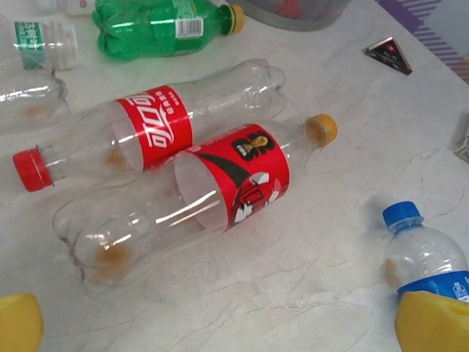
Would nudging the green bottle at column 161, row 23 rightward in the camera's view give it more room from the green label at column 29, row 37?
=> yes
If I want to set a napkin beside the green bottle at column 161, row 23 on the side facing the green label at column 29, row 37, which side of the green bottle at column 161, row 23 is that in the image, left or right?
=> left
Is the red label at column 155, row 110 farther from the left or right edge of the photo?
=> right
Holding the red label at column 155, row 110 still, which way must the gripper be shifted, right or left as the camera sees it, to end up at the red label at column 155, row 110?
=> left
